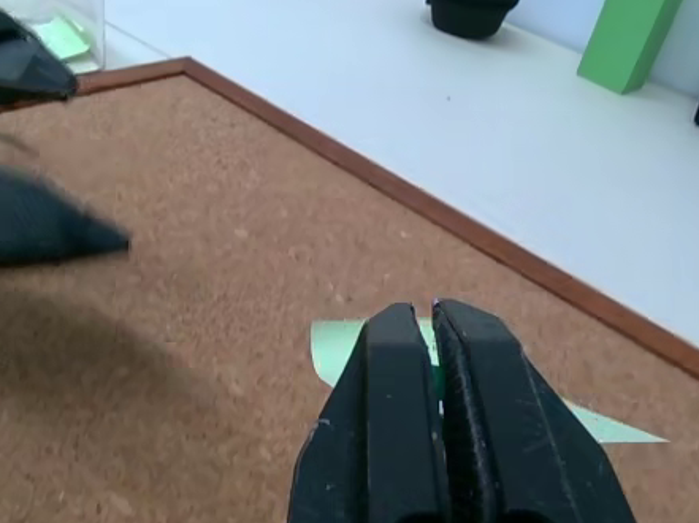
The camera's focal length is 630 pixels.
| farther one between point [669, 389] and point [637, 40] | Point [637, 40]. |
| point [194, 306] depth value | 22 centimetres. |
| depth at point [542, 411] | 7 centimetres. |
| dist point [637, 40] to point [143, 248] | 39 centimetres. |
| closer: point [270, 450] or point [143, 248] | Point [270, 450]. |
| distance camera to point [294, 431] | 19 centimetres. |
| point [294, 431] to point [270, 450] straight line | 1 centimetre. |
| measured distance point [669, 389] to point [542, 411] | 20 centimetres. |
